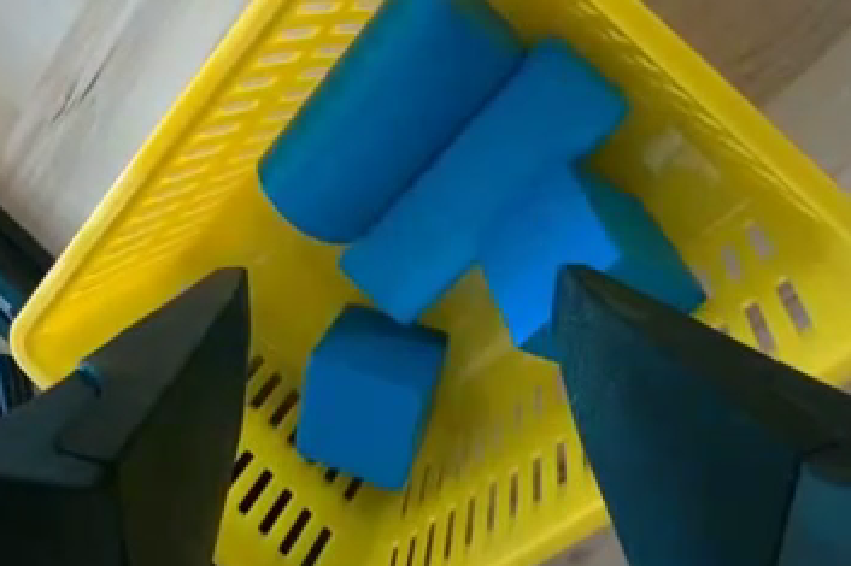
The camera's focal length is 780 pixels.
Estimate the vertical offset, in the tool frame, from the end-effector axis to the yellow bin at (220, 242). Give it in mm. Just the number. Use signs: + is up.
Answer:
-40
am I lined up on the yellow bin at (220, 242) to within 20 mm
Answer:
No
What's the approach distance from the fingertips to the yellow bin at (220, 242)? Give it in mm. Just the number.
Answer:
107
